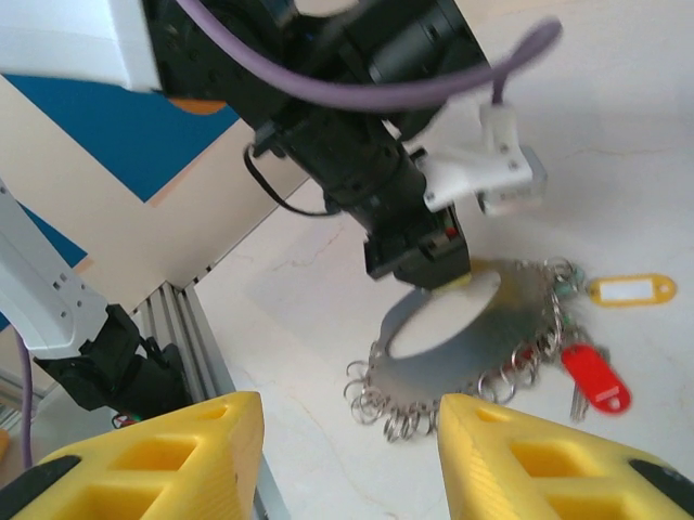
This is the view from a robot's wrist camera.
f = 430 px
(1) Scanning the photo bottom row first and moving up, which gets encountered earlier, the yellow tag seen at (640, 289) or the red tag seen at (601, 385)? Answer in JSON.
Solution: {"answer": "the red tag"}
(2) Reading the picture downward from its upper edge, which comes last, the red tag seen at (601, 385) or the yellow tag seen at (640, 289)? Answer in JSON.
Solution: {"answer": "the red tag"}
